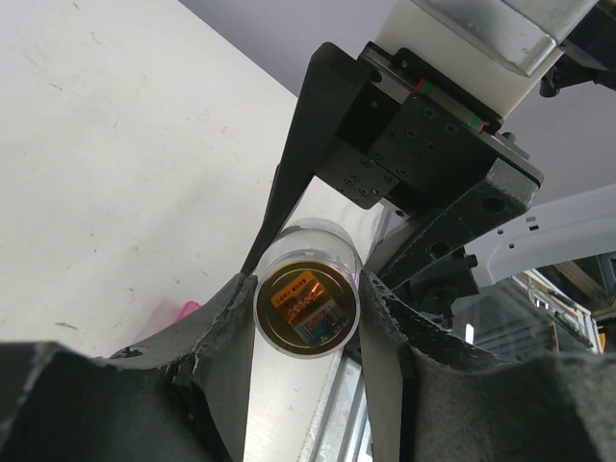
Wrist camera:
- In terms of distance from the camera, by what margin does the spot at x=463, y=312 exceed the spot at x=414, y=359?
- Around 51.6 centimeters deeper.
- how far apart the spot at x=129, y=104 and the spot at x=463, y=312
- Somewhere around 54.7 centimeters.
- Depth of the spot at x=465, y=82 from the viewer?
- Approximately 13.9 centimeters.
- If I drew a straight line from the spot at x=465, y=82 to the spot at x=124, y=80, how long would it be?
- About 44.3 centimeters, straight-line.
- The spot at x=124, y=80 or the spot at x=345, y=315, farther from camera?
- The spot at x=124, y=80, I'd say.
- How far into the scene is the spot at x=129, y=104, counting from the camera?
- Roughly 44.1 centimeters.
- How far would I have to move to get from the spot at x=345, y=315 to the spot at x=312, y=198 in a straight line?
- It comes to 39.8 centimeters.
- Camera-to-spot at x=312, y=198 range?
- I'd estimate 52.9 centimeters.
